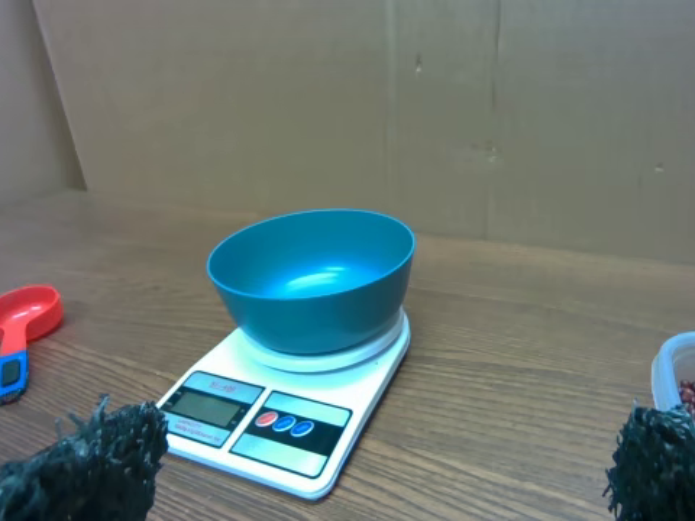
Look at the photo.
Query: Which of the white scale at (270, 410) and the blue bowl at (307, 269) is closer to the fingertips of the robot arm? Reply in plain English.
Result: My pick is the white scale.
